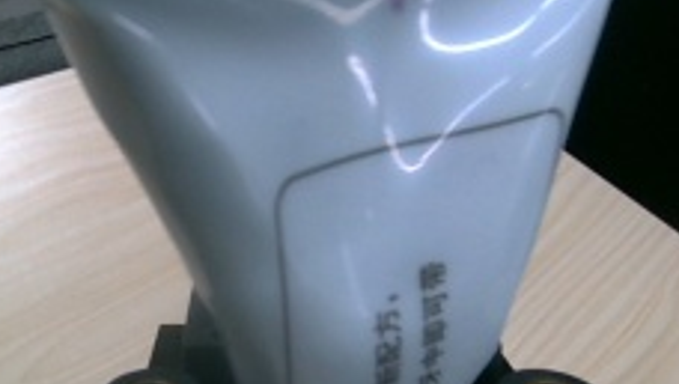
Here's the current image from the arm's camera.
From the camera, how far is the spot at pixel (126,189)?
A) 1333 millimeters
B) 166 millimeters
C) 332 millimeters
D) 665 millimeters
C) 332 millimeters
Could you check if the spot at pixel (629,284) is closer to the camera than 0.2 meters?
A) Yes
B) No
B) No
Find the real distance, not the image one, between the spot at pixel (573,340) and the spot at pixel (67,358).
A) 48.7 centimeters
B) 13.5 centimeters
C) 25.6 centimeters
C) 25.6 centimeters
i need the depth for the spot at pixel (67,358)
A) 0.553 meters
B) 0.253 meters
B) 0.253 meters
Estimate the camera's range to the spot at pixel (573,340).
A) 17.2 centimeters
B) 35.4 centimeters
B) 35.4 centimeters
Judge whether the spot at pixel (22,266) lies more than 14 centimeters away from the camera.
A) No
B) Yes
B) Yes
